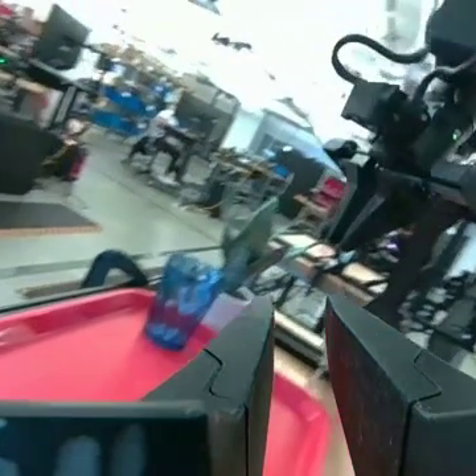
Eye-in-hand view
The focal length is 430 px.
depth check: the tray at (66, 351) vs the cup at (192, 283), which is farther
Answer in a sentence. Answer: The cup is deeper.
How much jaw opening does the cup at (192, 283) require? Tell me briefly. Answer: 7 centimeters or so.
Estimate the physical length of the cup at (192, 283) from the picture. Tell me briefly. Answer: around 12 centimeters
